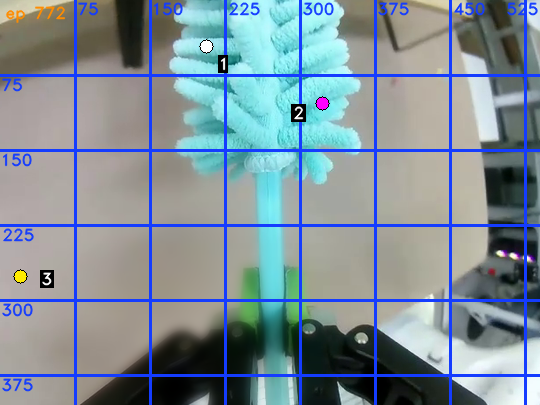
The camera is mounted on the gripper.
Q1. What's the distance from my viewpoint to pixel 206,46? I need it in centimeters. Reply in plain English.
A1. Looks like 10 cm.

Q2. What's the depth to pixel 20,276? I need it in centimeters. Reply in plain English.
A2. Pixel 20,276 sits about 29 cm away.

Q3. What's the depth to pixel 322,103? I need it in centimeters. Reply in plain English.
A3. Around 11 cm.

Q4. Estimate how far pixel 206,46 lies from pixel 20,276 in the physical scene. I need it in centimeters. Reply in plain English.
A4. approx 36 cm

